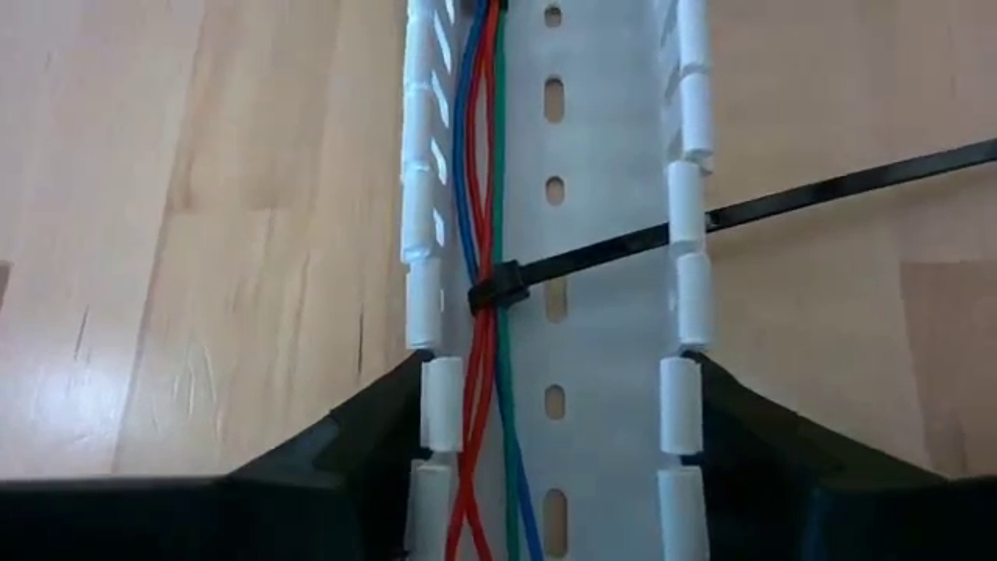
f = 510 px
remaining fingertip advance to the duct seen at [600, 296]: 1 centimeter
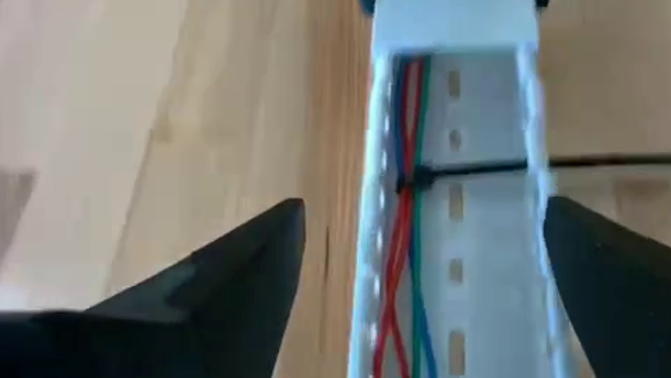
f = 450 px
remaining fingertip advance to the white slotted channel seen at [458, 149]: 7 centimeters
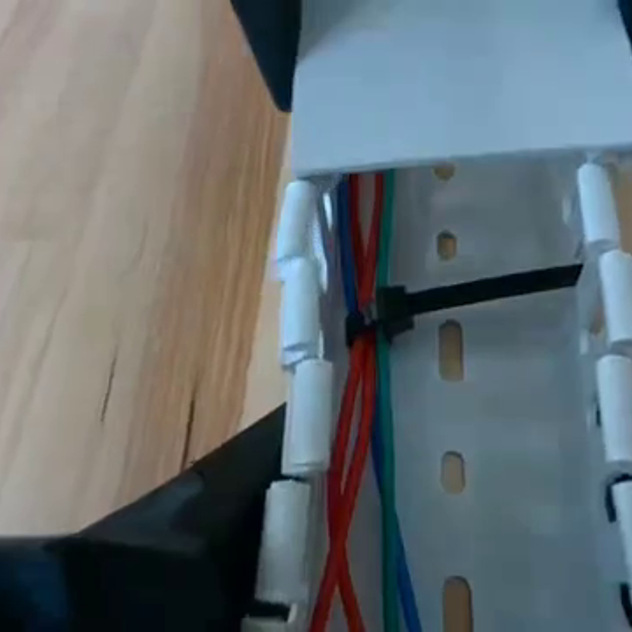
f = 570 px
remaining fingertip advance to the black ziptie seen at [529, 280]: 2 centimeters
